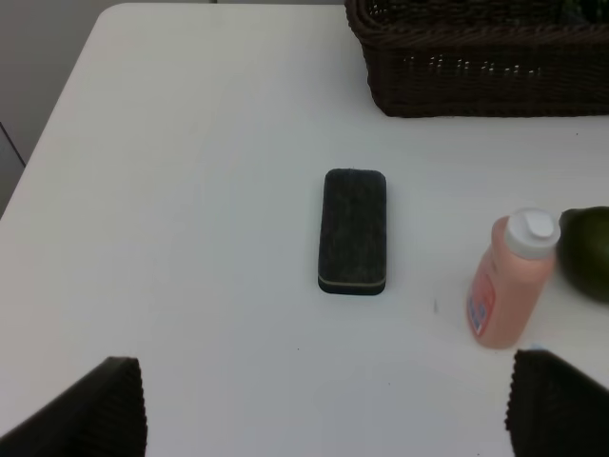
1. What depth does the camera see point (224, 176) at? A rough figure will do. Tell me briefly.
Point (224, 176) appears at a camera distance of 502 mm.
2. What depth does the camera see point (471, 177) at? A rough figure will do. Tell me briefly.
Point (471, 177) appears at a camera distance of 491 mm.
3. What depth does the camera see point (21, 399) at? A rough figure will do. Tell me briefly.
Point (21, 399) appears at a camera distance of 390 mm.
